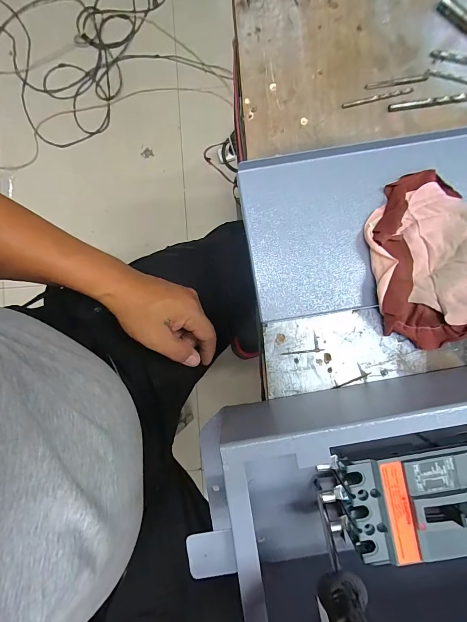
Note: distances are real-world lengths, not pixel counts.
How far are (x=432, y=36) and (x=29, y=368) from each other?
1.628ft

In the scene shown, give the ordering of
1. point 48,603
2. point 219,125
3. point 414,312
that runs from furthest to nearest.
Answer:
point 219,125 → point 414,312 → point 48,603

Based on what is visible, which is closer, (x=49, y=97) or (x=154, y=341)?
(x=154, y=341)

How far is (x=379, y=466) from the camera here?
228 millimetres

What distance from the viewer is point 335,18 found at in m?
0.321

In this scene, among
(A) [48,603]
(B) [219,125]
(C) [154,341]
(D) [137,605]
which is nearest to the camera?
(A) [48,603]

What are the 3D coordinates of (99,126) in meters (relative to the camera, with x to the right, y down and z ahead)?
(-0.437, -0.601, 1.021)

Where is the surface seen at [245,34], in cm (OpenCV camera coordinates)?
(1.2, -28.4, 32.2)

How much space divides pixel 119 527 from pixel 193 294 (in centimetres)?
23.6

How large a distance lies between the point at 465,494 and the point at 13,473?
1.018 feet

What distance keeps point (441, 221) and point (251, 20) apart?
278 millimetres

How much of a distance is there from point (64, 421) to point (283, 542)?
22.9 centimetres

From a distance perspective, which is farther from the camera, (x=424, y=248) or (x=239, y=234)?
(x=239, y=234)

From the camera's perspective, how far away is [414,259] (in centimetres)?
29.5

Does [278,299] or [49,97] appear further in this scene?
[49,97]

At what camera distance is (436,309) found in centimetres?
28.2

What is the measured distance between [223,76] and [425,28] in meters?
0.872

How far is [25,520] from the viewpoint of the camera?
0.216 meters

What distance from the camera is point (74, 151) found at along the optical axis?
105.0 cm

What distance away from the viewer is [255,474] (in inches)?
11.82

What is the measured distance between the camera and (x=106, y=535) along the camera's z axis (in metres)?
0.261

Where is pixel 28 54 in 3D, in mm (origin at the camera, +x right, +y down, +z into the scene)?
(-694, -869, 1061)

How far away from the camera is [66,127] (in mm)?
1036
